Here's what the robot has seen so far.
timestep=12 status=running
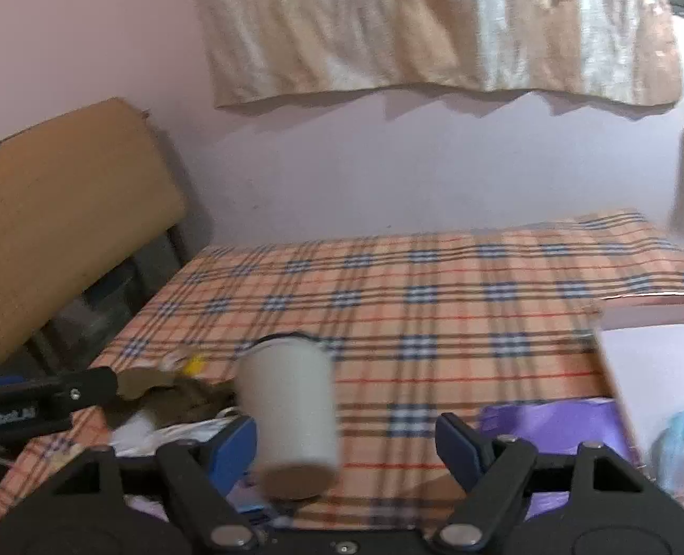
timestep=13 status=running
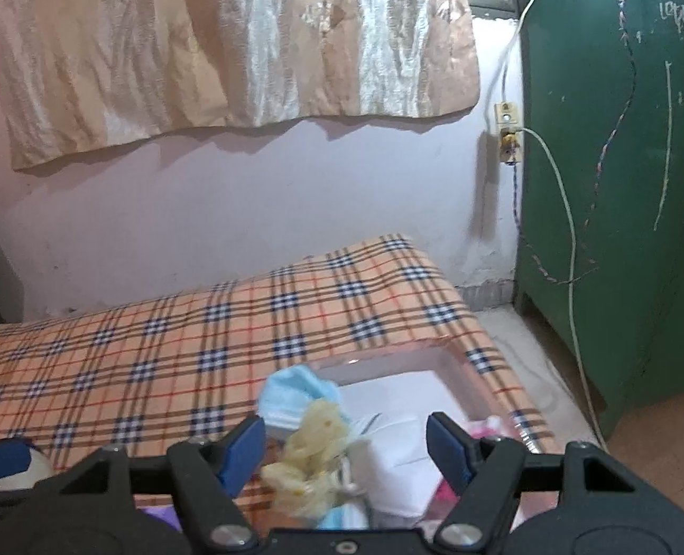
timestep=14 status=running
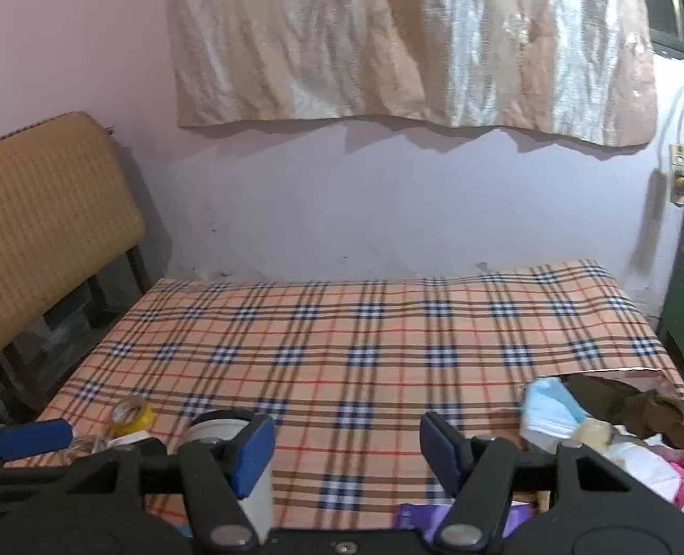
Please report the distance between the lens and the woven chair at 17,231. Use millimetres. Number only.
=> 698
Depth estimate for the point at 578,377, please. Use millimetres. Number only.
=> 340
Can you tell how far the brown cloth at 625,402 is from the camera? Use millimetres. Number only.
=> 294
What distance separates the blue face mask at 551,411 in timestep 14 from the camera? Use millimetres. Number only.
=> 309
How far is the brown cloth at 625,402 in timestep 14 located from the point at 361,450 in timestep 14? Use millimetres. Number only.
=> 274
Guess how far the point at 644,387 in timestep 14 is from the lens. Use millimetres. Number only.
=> 343
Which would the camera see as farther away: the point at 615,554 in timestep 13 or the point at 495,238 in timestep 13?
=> point at 495,238 in timestep 13
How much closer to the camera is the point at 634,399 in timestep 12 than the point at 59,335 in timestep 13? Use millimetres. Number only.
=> 286
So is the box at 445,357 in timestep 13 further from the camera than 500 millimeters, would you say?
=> No
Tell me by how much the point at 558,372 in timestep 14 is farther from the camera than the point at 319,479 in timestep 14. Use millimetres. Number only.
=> 78
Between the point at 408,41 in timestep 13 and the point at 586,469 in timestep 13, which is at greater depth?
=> point at 408,41 in timestep 13
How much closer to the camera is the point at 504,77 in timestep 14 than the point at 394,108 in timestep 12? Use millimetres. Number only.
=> 161
